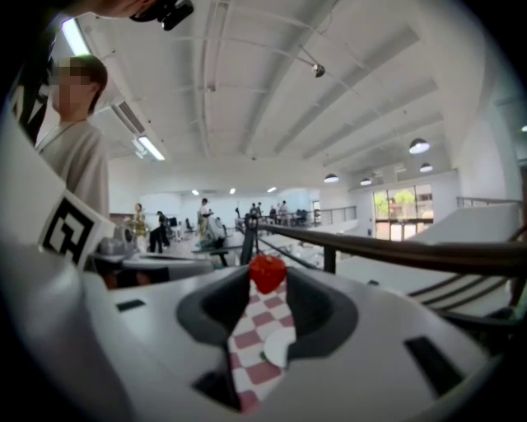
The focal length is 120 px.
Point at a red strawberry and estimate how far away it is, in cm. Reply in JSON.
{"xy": [267, 273], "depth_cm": 8.0}
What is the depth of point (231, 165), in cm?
457.2
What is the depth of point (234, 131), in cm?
344.9
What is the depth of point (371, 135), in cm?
326.8
